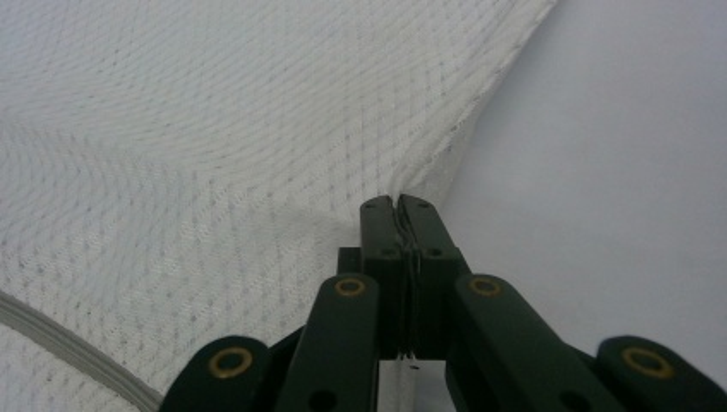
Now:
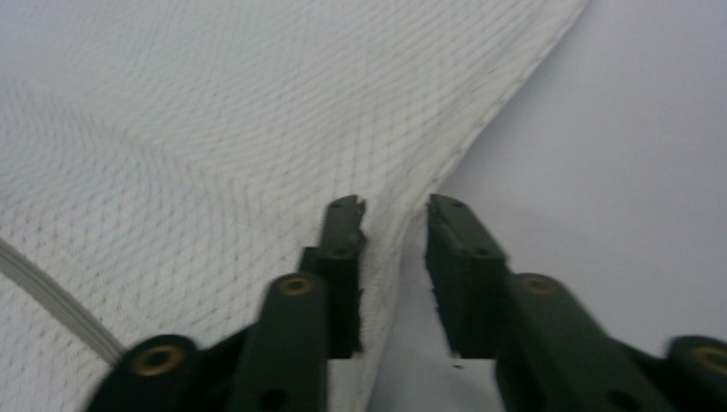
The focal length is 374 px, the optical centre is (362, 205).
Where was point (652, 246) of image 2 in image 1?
[415, 133]
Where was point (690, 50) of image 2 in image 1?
out of view
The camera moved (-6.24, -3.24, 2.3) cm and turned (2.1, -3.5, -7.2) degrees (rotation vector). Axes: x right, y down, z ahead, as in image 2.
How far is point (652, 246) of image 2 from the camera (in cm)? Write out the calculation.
Match in image 1: (415, 133)
Lens distortion: small
Without the rotation = (415, 133) rotated by (-2.1, 3.5, 7.2) degrees = (446, 155)
Parallax in x = 446 - 652 = -206 px
Pixels from centre = 446 - 362 = 84 px
Depth = (focal length · move right - pixels from centre · move ahead) / parallax = (374 · (-6.24) - 84 · 2.3) / (-206) = (-2333.76 - 193.2) / (-206) = -2526.96 / (-206) = 12.3 cm
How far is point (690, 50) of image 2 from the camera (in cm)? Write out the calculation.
Match in image 1: out of view, so can't triangulate
Estimated depth ≈ 14.5 cm
